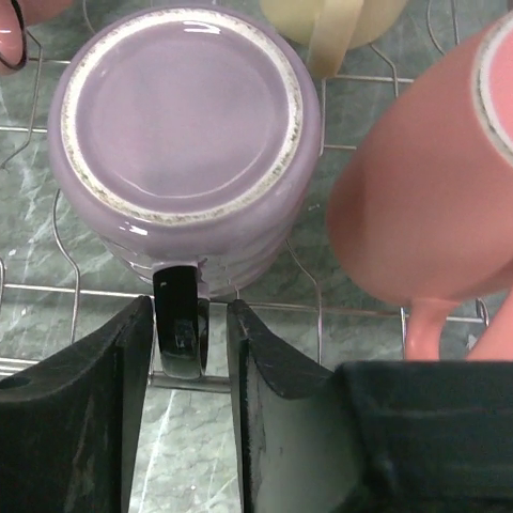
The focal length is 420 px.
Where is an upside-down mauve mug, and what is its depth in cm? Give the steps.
Pixel: (185, 139)
Edges: (97, 233), (317, 107)
Size in pixels = √((317 - 97)² + (233 - 107)²) = 254 px
True size ≈ 7.4 cm
Distance from the camera = focal length · true size / size in pixels = 420 · 7.4 / 254 = 12.2 cm
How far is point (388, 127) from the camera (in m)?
0.137
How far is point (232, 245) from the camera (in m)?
0.120
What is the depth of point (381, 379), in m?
0.034
